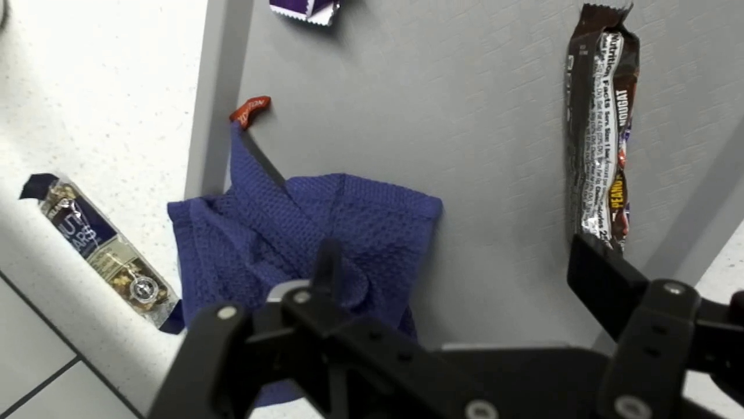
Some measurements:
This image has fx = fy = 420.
Of the nut bar and the crumpled blue-purple cloth, the one farther from the camera is the nut bar.
To fit around the nut bar, the fingers should spread 1.3 inches.
End to end, the nut bar spans about 5.7 inches.
The direct distance between the nut bar at pixel (x=107, y=250) and the crumpled blue-purple cloth at pixel (x=372, y=215) works out to 8.6 inches.
